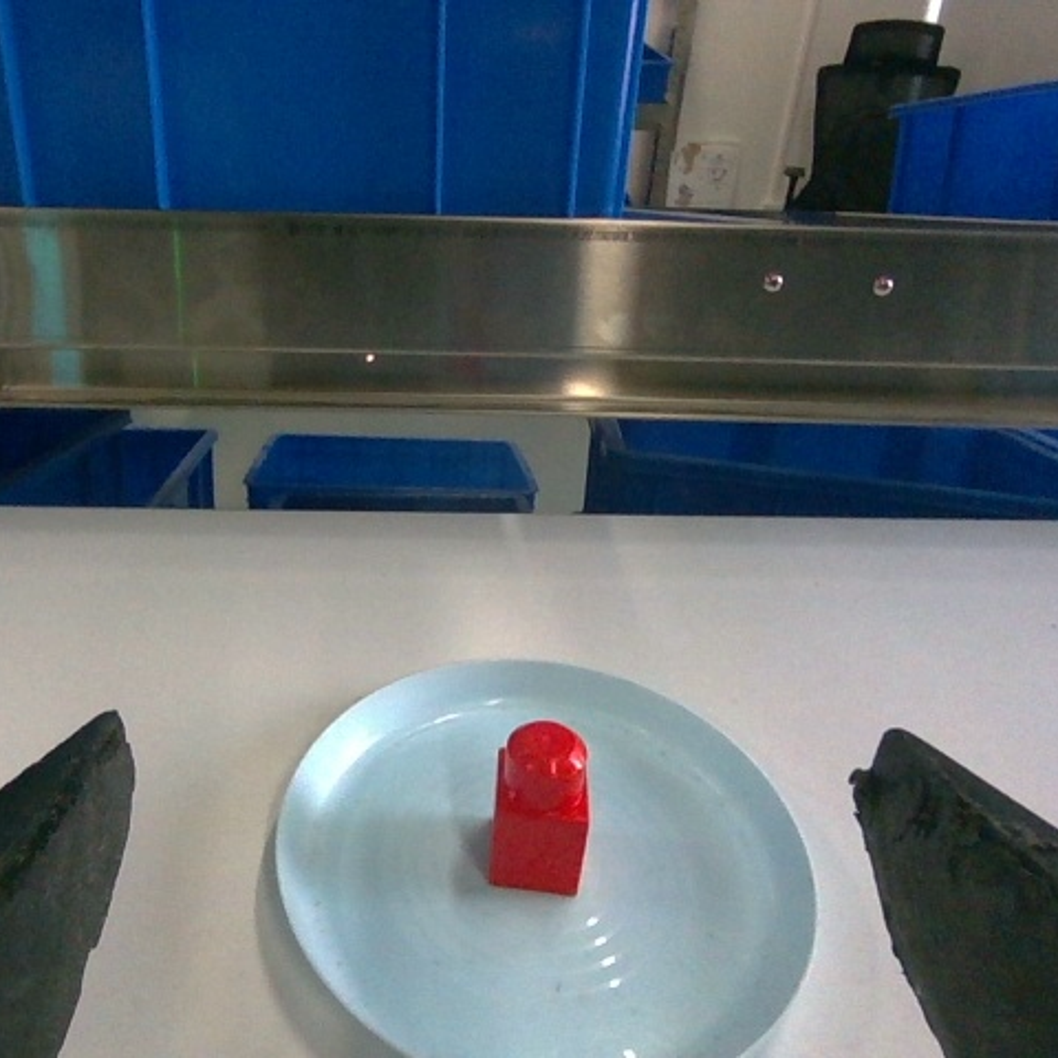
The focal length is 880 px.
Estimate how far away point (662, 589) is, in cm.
48.2
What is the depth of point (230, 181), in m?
0.423
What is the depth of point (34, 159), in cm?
42.0
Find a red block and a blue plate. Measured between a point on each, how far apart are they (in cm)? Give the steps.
Red block: at (541, 807), depth ≈ 29.0 cm
Blue plate: at (688, 884), depth ≈ 30.7 cm
Gap across the image ≈ 6.3 cm
Depth gap = 30.7 − 29.0 = 1.7 cm
Distance = √(gap across the image² + depth gap²) = √(6.3² + 1.7²) = 6.5 cm
